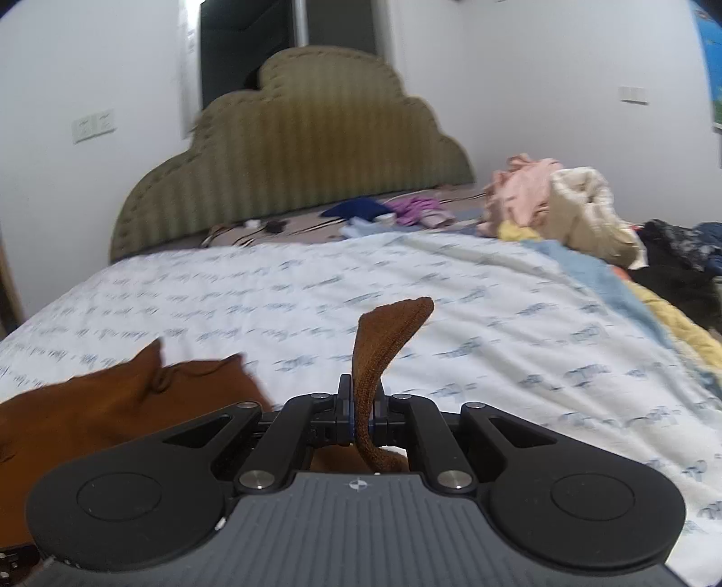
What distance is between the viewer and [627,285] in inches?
15.24

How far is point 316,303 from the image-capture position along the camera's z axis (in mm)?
474

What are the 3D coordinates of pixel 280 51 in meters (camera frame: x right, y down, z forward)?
(-0.340, -1.092, 1.135)

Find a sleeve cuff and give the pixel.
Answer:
[383, 333]

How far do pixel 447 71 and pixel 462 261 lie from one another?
1930 mm

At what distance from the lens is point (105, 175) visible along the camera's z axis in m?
0.923

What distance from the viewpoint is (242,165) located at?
4.004 feet

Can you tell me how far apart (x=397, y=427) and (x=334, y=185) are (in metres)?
1.548

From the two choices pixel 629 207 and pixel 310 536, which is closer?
pixel 310 536

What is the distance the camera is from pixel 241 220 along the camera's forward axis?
1297 mm

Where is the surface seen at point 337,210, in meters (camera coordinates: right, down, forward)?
(-0.074, -0.337, 1.204)

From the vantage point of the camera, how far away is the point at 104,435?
8.75 inches

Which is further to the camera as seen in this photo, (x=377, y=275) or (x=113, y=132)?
(x=113, y=132)

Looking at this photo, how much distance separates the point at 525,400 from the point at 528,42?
7.527ft

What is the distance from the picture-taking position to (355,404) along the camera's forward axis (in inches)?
4.20

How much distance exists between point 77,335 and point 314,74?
141.1 cm

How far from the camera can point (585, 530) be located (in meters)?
0.036

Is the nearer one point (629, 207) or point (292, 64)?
point (292, 64)
